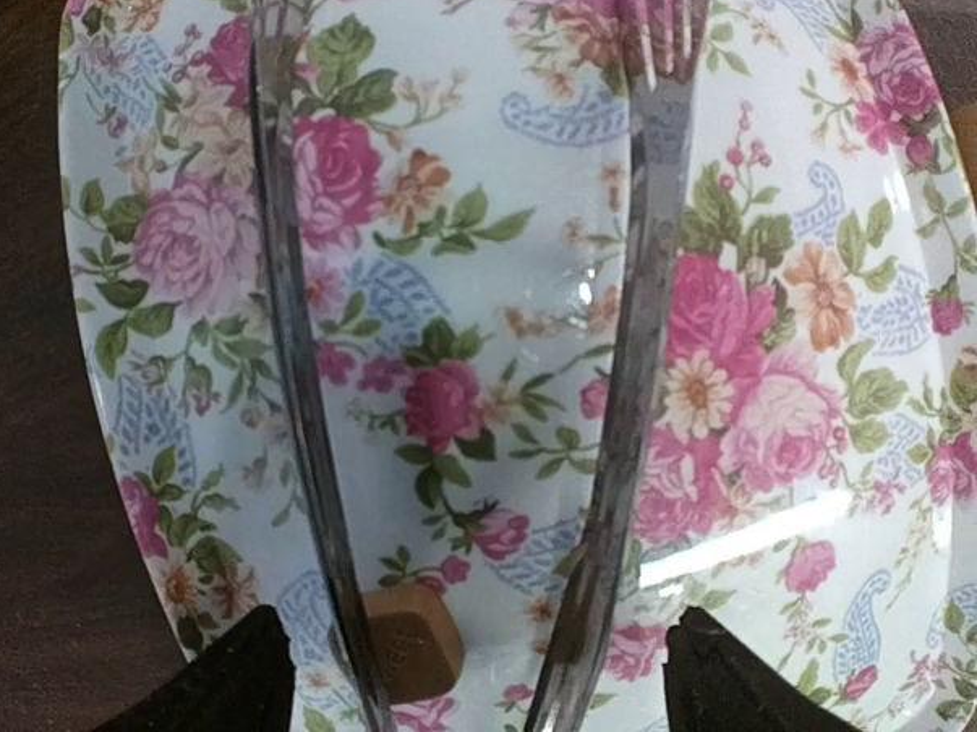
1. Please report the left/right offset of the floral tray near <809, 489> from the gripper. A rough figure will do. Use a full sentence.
The arm's lateral step to align the jaws with the floral tray near <809, 489> is 79 millimetres right.
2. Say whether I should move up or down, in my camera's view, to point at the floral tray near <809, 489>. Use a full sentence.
From the wrist cam's viewpoint, getting the tool on the floral tray near <809, 489> means going up.
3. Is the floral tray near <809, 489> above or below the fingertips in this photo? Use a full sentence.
The floral tray near <809, 489> appears above the fingertips in the photo.
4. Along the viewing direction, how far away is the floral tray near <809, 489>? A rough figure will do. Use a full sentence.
Looking through the camera, the floral tray near <809, 489> is about 111 millimetres away.
